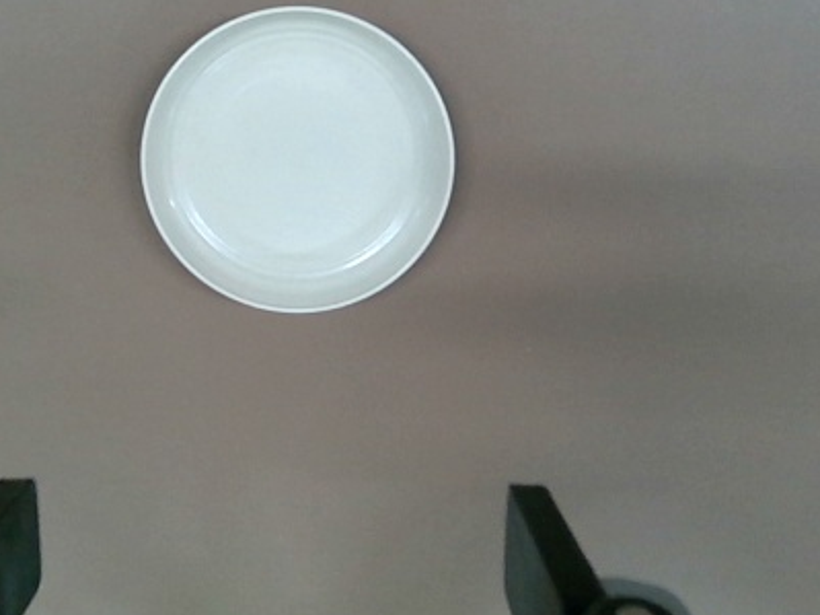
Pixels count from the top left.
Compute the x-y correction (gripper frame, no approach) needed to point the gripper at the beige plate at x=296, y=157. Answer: left by 0.9 centimetres; up by 5.4 centimetres
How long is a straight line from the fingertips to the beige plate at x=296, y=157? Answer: 37.4 centimetres
